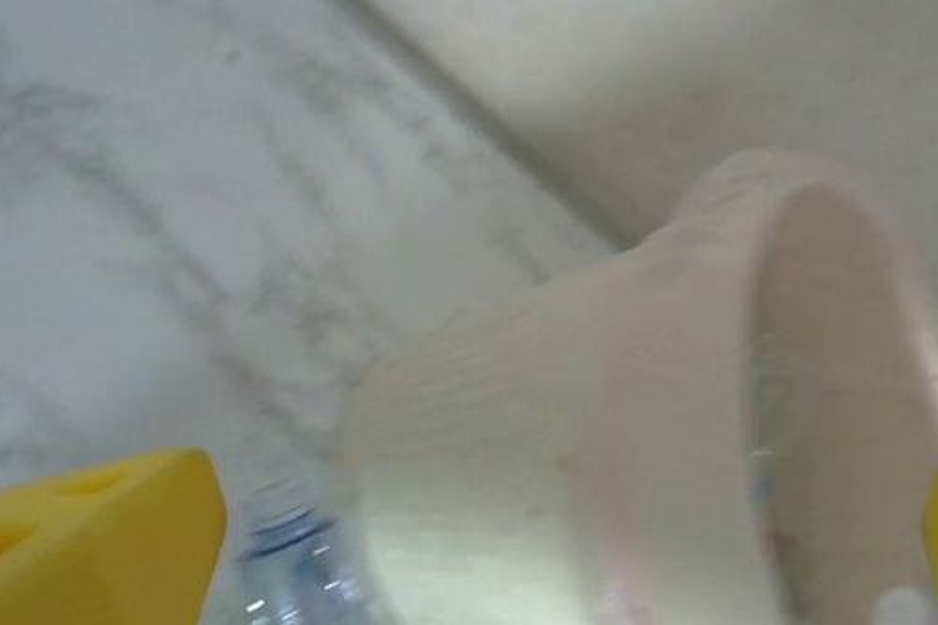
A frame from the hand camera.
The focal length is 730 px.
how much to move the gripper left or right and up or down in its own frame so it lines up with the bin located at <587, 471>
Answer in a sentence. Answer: Shift 0.5 cm to the right and 13.5 cm down.
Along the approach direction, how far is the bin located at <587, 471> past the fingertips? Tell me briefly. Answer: 13.7 cm ahead.
